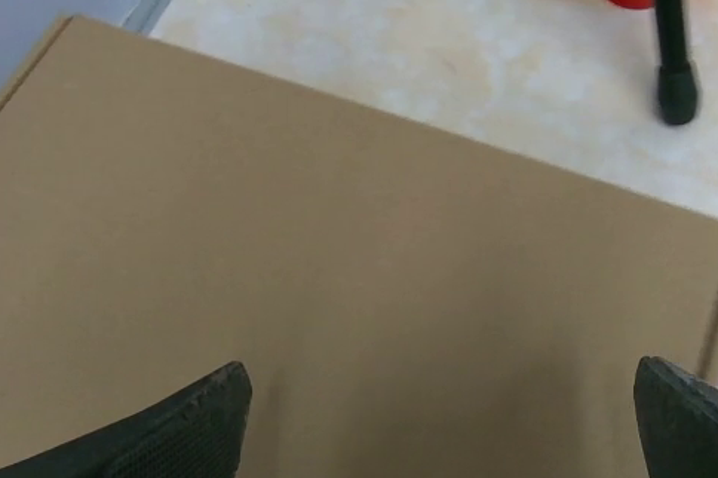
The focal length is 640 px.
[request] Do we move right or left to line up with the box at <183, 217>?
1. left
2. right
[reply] 1
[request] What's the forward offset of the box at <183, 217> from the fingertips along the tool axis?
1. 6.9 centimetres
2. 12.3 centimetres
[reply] 1
